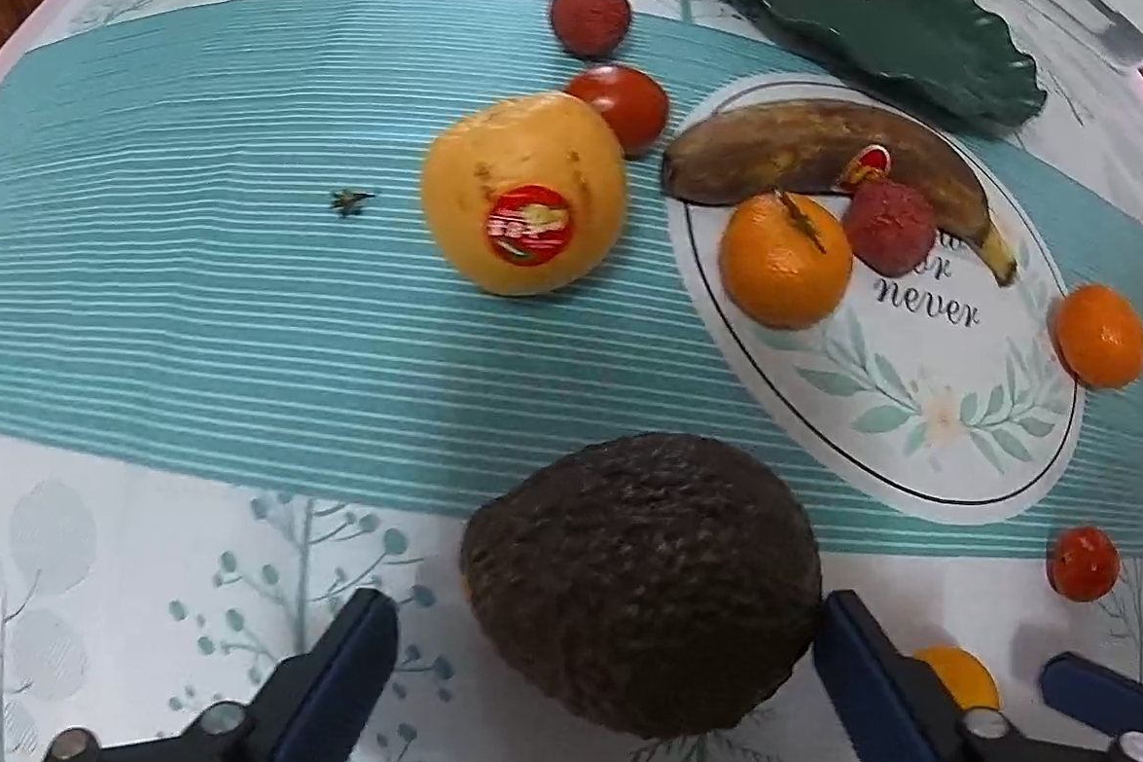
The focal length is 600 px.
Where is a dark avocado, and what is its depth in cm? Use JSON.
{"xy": [647, 576], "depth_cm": 9.3}
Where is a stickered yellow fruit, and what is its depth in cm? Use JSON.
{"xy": [522, 185], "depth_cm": 12.2}
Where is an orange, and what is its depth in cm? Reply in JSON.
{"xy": [787, 260], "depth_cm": 15.2}
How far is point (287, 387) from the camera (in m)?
0.149
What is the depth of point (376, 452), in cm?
14.8
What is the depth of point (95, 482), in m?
0.130
